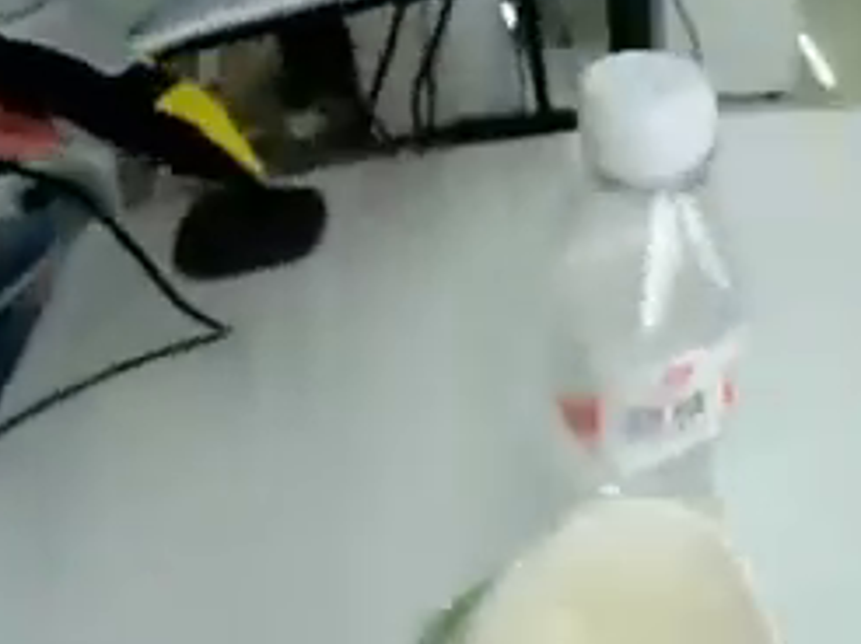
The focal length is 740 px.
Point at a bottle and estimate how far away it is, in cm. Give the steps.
Pixel: (649, 313)
Edges: (554, 280), (733, 280)
Size in pixels = 733 - 554 = 179 px
True size ≈ 4.7 cm
Distance from the camera = focal length · true size / size in pixels = 740 · 4.7 / 179 = 19.4 cm
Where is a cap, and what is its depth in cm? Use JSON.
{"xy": [649, 103], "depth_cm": 15.1}
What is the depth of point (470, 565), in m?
0.275
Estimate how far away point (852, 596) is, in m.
0.234
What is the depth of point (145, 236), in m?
0.479
